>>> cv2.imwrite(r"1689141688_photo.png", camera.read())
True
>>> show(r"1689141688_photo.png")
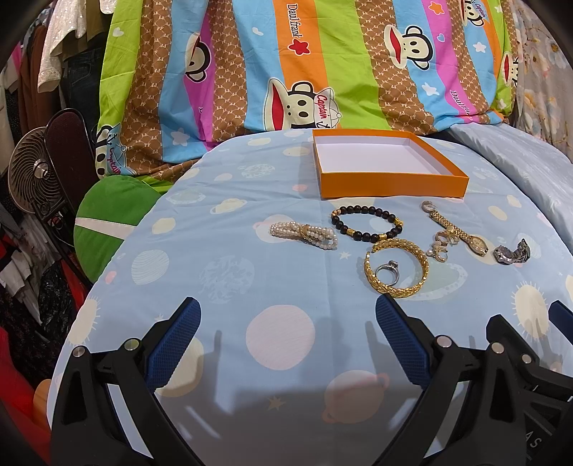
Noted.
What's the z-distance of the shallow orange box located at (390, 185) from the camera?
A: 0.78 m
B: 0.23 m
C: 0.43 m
B
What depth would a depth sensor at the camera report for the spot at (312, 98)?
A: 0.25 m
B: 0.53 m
B
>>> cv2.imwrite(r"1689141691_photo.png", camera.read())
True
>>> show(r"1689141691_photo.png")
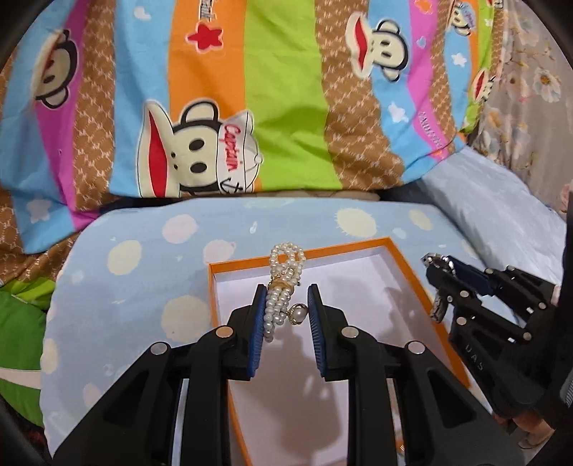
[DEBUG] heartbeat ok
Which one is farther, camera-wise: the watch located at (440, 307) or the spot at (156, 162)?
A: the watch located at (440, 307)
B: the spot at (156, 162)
B
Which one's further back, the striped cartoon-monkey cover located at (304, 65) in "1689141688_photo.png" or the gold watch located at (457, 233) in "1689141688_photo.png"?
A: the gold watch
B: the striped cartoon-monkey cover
B
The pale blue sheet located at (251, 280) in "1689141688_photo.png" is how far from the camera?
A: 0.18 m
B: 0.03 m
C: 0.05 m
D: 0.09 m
A
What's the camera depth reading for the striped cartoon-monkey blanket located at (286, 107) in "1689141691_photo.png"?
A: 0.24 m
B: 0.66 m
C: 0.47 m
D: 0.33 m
D
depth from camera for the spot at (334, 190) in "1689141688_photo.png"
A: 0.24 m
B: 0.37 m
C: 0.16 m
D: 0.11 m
A
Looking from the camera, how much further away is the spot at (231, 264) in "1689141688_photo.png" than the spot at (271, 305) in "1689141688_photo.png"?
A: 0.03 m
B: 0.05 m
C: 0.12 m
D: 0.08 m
A
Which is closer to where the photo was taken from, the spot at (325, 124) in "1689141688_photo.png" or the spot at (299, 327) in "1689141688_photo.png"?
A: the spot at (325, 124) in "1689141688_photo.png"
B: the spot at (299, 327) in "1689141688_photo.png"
B
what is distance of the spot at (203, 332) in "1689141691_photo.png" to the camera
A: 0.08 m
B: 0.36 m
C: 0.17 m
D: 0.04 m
C
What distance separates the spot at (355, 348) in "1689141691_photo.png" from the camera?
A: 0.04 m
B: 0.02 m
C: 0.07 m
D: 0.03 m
C
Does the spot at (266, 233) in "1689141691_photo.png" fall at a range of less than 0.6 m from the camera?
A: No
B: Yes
B
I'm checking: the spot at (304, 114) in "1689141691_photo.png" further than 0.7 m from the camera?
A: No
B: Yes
A
